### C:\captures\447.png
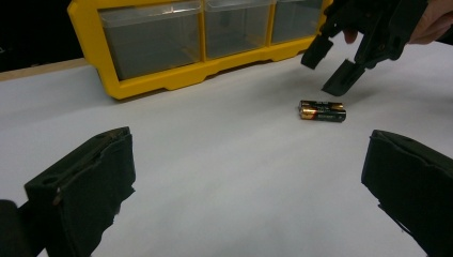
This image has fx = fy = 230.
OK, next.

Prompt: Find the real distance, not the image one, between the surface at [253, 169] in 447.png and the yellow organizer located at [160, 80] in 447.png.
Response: around 17.5 cm

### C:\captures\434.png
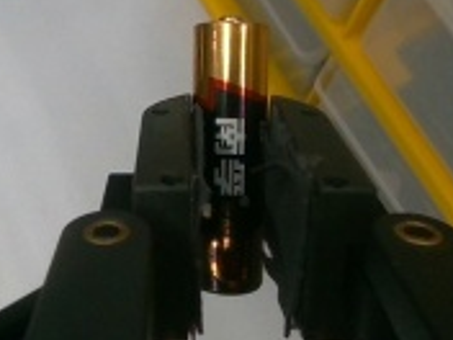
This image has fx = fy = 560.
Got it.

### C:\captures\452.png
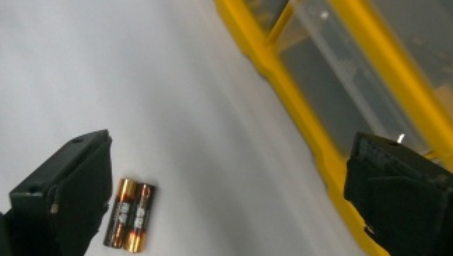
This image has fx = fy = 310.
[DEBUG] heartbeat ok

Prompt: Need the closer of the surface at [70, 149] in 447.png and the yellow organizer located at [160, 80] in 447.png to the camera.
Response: the surface at [70, 149] in 447.png

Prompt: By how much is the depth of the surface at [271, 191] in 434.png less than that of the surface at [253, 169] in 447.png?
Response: 12.6 cm

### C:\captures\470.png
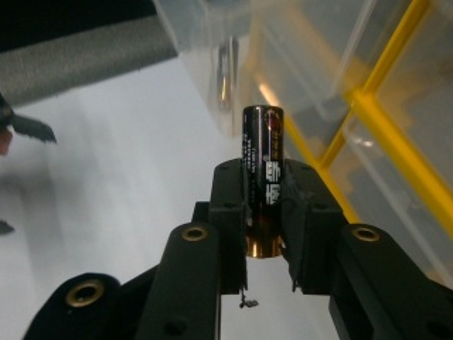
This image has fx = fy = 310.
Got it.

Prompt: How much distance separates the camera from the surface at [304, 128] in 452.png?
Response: around 25.3 cm

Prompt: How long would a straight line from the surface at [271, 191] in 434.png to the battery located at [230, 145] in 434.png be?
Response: around 1.0 cm

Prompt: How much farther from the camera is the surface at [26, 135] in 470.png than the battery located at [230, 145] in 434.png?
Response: 22.2 cm

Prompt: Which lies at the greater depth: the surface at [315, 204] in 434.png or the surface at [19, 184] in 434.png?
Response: the surface at [19, 184] in 434.png

